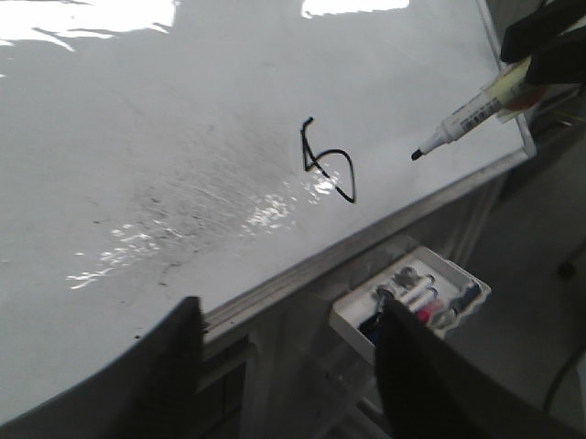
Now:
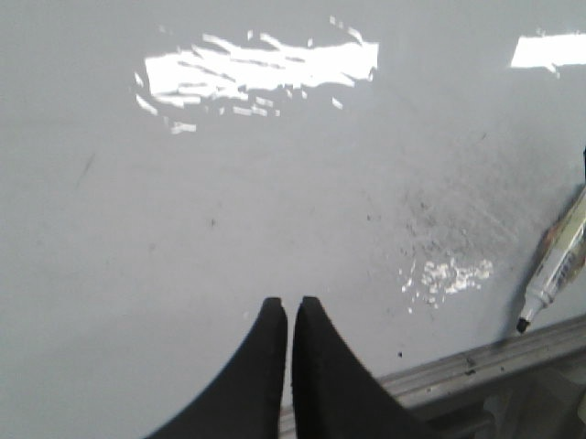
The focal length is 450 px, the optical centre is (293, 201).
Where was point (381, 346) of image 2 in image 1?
[120, 333]
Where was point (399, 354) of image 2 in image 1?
[136, 336]
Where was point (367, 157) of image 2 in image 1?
[91, 163]
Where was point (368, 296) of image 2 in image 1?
[103, 293]
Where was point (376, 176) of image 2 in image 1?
[103, 179]
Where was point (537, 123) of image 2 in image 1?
[259, 109]
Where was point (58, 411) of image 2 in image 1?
out of view
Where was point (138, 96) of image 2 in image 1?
out of view
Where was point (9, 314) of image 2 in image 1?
out of view
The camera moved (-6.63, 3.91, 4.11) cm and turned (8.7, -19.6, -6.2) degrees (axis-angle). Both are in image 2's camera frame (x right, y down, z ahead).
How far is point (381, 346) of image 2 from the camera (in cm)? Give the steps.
In image 1: (120, 333)
Lens distortion: small
With the camera's turn undone = (120, 333) rotated by (-8.7, 19.6, 6.2) degrees = (261, 387)
Disparity in x = 261 − 381 = -120 px
Pixels from centre = 261 − 293 = -32 px
Depth = (focal length × move right − pixels from centre × move ahead) ÷ disparity = (450 × (-6.63) − (-32) × 4.11) ÷ (-120) = (-2983.5 − (-131.52)) ÷ (-120) = -2851.98 ÷ (-120) = 23.8 cm
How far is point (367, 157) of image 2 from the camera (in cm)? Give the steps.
In image 1: (91, 163)
Lens distortion: small
With the camera's turn undone = (91, 163) rotated by (-8.7, 19.6, 6.2) degrees = (259, 221)
Disparity in x = 259 − 367 = -108 px
Pixels from centre = 259 − 293 = -34 px
Depth = (focal length × move right − pixels from centre × move ahead) ÷ disparity = (450 × (-6.63) − (-34) × 4.11) ÷ (-108) = (-2983.5 − (-139.74)) ÷ (-108) = -2843.76 ÷ (-108) = 26.3 cm
